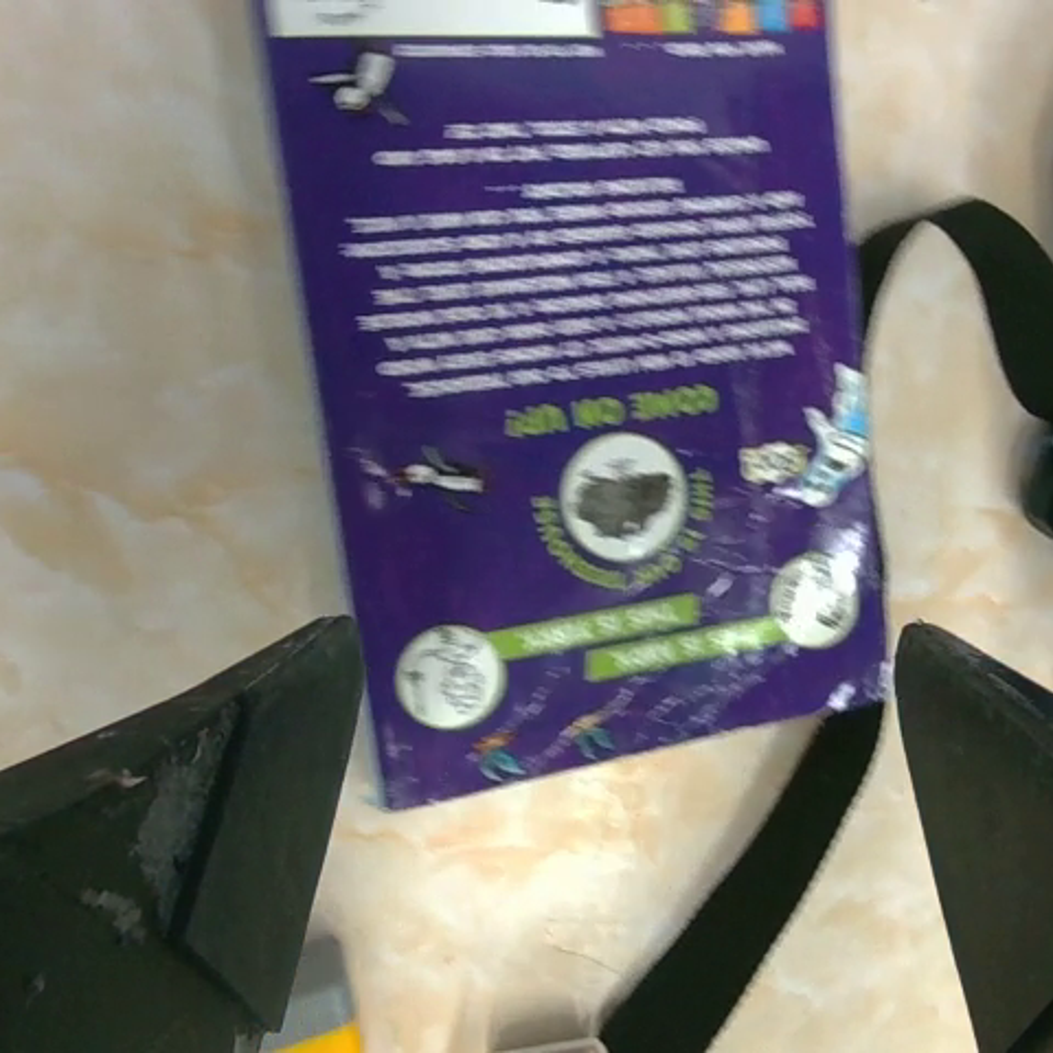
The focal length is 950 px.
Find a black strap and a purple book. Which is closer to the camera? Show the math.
Black strap: pixel (672, 1010), depth ≈ 25.7 cm
Purple book: pixel (562, 163), depth ≈ 20.8 cm
Compare the depths: 20.8 < 25.7
Closer to the camera: purple book
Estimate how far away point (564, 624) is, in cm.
21.8
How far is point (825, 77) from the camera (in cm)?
22.6
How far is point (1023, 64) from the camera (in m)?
0.278
